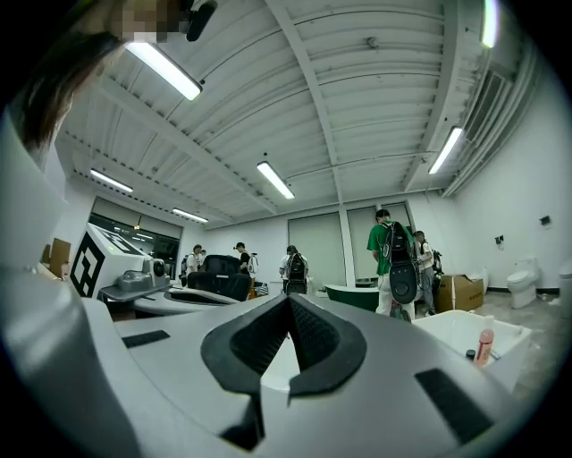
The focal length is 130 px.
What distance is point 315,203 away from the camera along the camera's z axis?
3693 mm

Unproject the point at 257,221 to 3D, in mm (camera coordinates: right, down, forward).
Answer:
(-1022, -207, 4597)

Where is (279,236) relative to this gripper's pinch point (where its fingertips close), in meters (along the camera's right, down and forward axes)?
(-0.243, 0.232, 4.029)

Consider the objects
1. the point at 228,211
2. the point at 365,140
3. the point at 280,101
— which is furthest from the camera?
the point at 228,211

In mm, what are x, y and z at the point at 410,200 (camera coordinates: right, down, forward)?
(3239, -698, 2786)

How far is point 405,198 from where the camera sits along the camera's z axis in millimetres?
2881

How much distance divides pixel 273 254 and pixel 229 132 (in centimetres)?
328.1

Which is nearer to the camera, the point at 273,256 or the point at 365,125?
the point at 365,125

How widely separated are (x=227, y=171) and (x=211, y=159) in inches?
15.42

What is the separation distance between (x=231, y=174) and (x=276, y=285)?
285.7 cm

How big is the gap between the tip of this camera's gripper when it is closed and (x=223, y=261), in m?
1.084

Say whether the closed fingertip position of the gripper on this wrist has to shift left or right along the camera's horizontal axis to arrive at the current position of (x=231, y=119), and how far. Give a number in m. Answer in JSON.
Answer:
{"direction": "left", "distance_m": 0.746}

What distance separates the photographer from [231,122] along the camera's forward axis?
4.976ft

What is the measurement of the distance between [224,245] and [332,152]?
4692 millimetres

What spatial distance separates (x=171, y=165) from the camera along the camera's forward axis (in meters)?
2.098

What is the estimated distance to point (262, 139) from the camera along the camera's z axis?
1.835m

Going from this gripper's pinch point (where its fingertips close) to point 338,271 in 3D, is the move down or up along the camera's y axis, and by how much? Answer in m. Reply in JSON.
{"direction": "down", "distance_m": 1.088}

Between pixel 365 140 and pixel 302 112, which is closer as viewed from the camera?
pixel 302 112

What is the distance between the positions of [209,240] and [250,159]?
441.3 cm

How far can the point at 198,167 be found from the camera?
7.468 feet

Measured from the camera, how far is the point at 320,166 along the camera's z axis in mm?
2466

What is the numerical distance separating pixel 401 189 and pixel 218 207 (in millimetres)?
5271

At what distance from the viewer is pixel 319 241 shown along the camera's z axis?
3.688 m

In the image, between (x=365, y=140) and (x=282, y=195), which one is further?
(x=282, y=195)

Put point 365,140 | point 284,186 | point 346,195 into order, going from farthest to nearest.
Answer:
point 346,195
point 284,186
point 365,140

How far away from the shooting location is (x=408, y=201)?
2808mm

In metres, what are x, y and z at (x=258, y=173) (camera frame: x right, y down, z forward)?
(-0.584, -1.108, 2.611)
